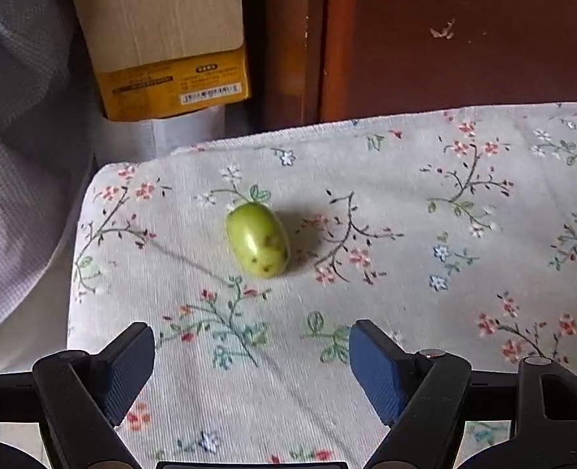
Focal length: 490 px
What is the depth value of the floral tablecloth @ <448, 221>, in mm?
Approx. 246 mm.
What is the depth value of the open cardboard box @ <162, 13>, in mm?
Approx. 320 mm.
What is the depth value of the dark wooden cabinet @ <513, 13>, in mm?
Approx. 232 mm.
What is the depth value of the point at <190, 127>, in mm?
Approx. 417 mm.
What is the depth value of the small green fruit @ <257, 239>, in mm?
Approx. 212 mm.
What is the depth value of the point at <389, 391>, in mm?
Approx. 107 mm.
